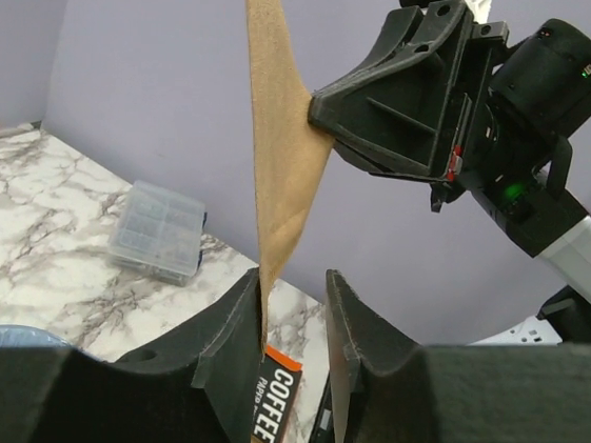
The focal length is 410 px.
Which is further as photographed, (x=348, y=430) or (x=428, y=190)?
(x=428, y=190)

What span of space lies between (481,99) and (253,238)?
642 mm

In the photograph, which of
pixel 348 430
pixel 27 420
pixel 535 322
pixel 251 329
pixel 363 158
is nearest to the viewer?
pixel 27 420

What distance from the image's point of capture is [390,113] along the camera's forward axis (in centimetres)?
21.2

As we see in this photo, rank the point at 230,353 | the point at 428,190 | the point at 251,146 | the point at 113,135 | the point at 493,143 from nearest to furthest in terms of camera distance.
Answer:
the point at 230,353
the point at 493,143
the point at 428,190
the point at 251,146
the point at 113,135

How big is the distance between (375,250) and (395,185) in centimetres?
13.4

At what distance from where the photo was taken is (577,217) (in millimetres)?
330

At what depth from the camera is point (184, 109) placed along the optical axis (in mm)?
777

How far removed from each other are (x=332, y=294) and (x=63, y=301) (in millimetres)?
551

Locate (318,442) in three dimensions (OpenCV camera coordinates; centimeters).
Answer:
(3.2, 30.3, 55.8)

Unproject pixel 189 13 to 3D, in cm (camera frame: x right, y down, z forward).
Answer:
(-18.0, -35.5, 70.9)

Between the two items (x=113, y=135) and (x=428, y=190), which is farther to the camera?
(x=113, y=135)

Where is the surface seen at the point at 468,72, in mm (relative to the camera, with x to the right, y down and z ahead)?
(104, -90, 243)

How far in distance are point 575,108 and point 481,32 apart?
10.8 centimetres

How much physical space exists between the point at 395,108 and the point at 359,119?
29 millimetres

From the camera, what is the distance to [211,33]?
27.99 inches

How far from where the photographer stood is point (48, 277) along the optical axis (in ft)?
1.88

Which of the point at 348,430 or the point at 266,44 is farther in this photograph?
the point at 266,44

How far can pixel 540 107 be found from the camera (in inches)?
11.10

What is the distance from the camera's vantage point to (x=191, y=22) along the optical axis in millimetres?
714

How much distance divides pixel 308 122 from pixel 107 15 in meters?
0.73

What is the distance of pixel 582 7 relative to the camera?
1.773ft

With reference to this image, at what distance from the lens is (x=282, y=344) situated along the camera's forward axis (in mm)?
681
